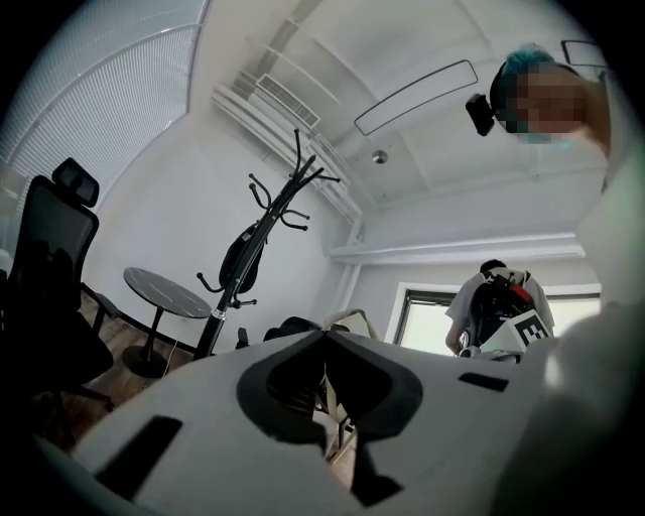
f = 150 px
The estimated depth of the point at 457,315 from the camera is 1.8 ft.
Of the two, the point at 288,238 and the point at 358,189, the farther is the point at 358,189.
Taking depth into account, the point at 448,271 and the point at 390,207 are 5.0 ft apart.
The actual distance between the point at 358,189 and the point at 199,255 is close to 8.3 ft.
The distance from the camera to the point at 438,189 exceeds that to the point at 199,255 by 1.7 ft.
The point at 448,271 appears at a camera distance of 4.9 ft.
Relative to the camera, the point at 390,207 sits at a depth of 8.3 ft.
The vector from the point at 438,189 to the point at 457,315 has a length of 7.3 ft.
